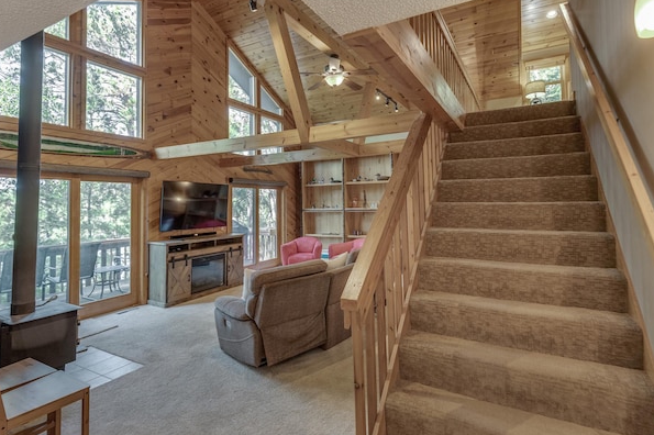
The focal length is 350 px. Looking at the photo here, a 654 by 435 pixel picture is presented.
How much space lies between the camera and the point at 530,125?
339cm

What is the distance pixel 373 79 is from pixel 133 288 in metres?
5.00

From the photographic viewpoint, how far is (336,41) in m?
5.72

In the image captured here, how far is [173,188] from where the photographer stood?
226 inches

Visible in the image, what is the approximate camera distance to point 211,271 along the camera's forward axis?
6096mm

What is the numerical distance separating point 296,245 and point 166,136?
313cm

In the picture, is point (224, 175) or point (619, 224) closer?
point (619, 224)

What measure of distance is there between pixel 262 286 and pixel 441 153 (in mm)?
2138

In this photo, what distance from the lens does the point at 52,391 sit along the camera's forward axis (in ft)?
6.28

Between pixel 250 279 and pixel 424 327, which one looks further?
pixel 250 279

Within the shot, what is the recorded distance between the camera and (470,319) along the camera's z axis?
2.07 metres

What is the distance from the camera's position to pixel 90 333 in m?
4.14

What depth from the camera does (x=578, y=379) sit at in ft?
5.35

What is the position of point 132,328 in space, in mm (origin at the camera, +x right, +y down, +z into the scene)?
(-2423, 1388, 4313)

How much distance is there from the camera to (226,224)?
6.83 meters

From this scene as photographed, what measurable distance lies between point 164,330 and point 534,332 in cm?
398

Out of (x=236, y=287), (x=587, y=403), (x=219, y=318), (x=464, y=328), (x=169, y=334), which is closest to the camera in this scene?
(x=587, y=403)

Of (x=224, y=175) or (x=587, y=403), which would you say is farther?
(x=224, y=175)

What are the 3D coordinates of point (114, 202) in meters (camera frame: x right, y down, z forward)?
(-3.17, -0.22, 5.19)

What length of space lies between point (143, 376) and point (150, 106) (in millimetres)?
4279

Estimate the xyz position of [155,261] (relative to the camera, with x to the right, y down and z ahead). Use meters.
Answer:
(-2.67, 0.69, 5.42)

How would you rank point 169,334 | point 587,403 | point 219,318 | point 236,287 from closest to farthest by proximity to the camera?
1. point 587,403
2. point 219,318
3. point 169,334
4. point 236,287

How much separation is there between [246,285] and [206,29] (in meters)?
5.58
